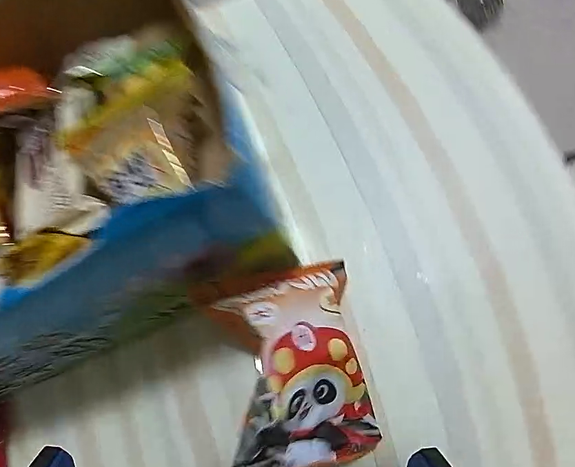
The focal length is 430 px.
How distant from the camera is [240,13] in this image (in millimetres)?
301

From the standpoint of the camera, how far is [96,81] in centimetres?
26.5

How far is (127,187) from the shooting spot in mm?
206

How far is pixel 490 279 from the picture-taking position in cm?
20.9

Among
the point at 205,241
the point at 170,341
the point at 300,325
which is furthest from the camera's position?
the point at 170,341

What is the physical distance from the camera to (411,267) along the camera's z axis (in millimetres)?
219

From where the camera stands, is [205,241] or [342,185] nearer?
[205,241]

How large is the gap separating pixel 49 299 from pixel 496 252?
214mm

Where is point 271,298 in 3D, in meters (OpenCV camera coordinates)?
(-0.007, 0.029, 0.188)

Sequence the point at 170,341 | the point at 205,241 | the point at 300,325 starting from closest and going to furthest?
the point at 205,241
the point at 300,325
the point at 170,341

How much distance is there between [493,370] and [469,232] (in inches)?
2.92

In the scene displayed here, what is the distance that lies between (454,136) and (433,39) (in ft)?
0.266

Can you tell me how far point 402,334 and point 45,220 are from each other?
0.728 feet

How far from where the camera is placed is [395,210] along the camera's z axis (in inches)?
9.07

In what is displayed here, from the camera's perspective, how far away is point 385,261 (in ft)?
0.730

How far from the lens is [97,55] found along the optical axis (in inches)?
10.79

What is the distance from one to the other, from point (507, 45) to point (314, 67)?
1.097 meters

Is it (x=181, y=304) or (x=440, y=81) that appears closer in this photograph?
(x=181, y=304)

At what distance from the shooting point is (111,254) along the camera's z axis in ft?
0.421

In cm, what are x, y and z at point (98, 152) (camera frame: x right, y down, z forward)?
(-10.3, -5.0, 22.1)

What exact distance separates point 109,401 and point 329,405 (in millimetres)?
139

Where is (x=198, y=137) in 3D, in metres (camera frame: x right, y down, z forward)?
(-0.044, -0.050, 0.213)

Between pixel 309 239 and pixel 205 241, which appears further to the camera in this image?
pixel 309 239
